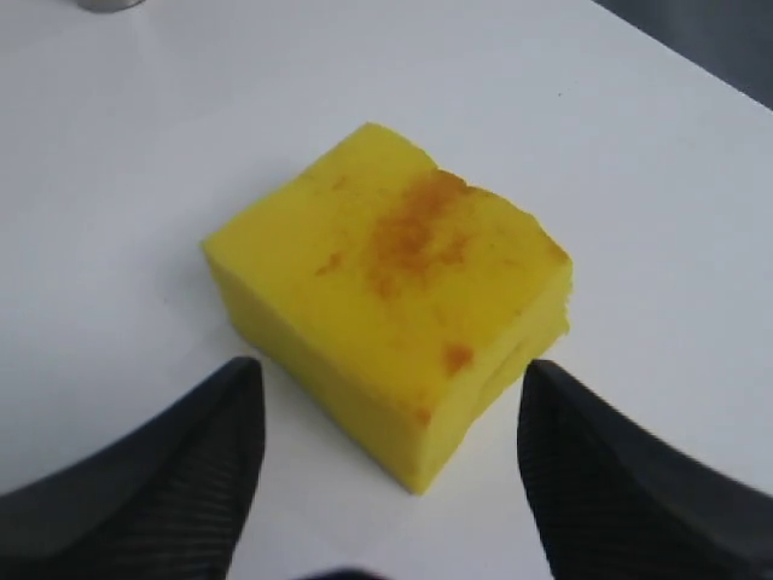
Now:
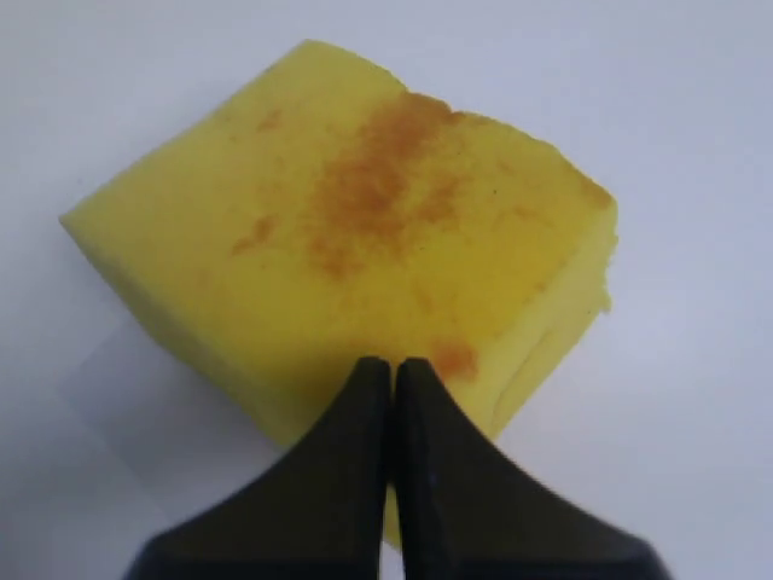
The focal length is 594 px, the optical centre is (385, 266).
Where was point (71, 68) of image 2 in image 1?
[142, 205]
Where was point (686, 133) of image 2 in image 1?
[656, 239]
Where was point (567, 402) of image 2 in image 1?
hidden
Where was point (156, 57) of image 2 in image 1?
[215, 194]
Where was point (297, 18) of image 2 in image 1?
hidden
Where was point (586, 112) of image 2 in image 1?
[575, 226]
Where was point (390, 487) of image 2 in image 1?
on the gripper
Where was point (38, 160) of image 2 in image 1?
[121, 284]
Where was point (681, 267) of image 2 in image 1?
[670, 347]
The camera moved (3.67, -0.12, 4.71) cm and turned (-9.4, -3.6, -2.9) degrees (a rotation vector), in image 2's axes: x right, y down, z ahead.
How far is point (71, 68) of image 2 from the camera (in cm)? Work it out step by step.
Same point in image 1: (142, 205)
Lens distortion: small
Corrected for the turn = (142, 205) rotated by (9.4, 3.6, 2.9) degrees = (183, 95)
Disparity in x = 183 - 71 = 112 px
Pixels from centre = 183 - 385 = -202 px
Depth = (focal length * move right - pixels from centre * move ahead) / disparity = (594 * 3.67 - (-202) * 4.71) / 112 = (2179.98 - (-951.42)) / 112 = 3131.4 / 112 = 28.0 cm
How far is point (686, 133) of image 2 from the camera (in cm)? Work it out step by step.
Same point in image 1: (656, 239)
Lens distortion: small
Corrected for the turn = (656, 239) rotated by (9.4, 3.6, 2.9) degrees = (712, 153)
Disparity in x = 712 - 686 = 26 px
Pixels from centre = 712 - 385 = 327 px
Depth = (focal length * move right - pixels from centre * move ahead) / disparity = (594 * 3.67 - 327 * 4.71) / 26 = (2179.98 - 1540.17) / 26 = 639.81 / 26 = 24.6 cm
